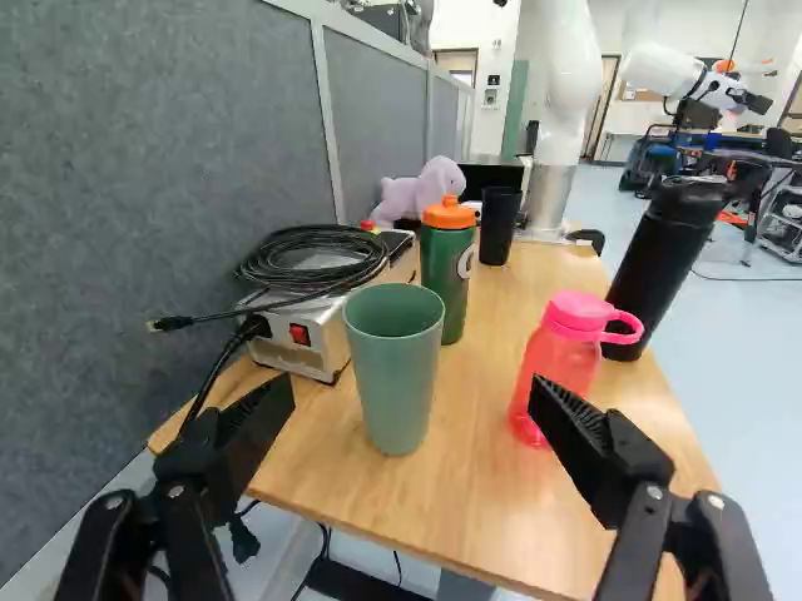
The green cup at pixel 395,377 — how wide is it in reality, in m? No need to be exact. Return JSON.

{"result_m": 0.07}

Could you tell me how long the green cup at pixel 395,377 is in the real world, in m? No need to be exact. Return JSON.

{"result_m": 0.18}

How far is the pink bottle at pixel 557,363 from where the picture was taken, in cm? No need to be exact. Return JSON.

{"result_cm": 27}

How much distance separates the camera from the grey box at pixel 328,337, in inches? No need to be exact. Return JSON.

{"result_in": 14}

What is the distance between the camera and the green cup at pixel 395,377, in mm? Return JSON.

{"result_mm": 244}

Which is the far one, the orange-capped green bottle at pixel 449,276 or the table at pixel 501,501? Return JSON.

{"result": "orange-capped green bottle"}

